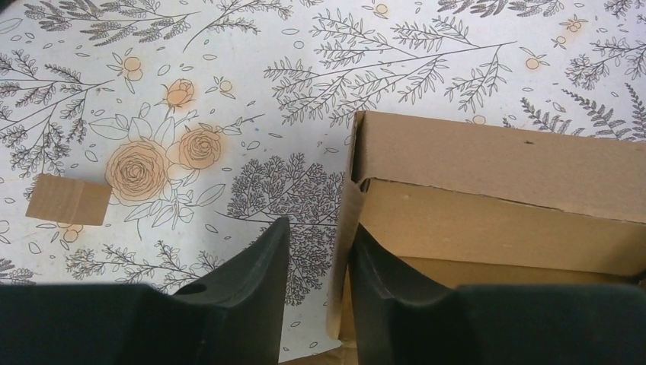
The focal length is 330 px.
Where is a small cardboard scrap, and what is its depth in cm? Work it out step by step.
Location: (68, 198)
Edges: (64, 222), (73, 178)
Span in pixels = sqrt((73 - 64)**2 + (222 - 178)**2) = 45 px
True span ~ 2.4 cm
Depth = focal length * true span / span in pixels = 330 * 2.4 / 45 = 17.6 cm
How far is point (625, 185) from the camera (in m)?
0.108
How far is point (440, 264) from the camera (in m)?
0.175
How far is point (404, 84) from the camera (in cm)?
21.3
